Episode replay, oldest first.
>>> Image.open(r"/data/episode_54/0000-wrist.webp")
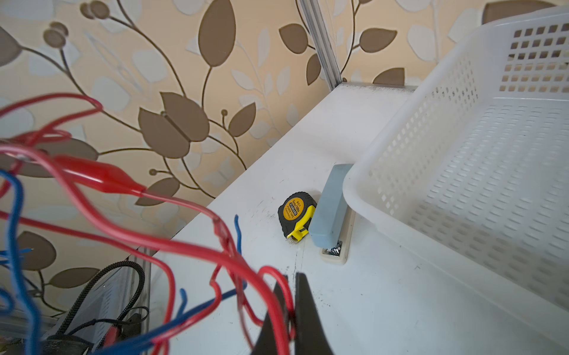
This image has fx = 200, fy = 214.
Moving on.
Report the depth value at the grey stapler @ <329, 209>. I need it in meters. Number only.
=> 0.273
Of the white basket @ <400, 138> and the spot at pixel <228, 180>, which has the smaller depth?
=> white basket @ <400, 138>
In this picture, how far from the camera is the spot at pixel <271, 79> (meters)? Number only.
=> 0.584
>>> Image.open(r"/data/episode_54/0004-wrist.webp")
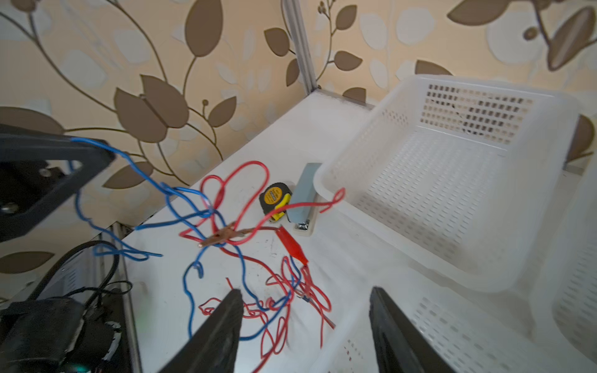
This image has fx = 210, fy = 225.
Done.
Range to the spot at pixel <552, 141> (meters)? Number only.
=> 0.285
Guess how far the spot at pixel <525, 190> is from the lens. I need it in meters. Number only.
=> 0.274
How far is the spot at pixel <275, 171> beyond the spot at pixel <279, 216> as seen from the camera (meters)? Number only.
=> 0.102
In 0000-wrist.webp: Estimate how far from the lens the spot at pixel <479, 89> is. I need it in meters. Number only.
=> 0.319
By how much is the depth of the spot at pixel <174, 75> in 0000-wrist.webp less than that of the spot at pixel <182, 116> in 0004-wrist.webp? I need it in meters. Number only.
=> 0.107
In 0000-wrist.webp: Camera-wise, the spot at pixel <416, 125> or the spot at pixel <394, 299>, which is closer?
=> spot at pixel <394, 299>
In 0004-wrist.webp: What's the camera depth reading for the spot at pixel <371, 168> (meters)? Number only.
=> 0.436
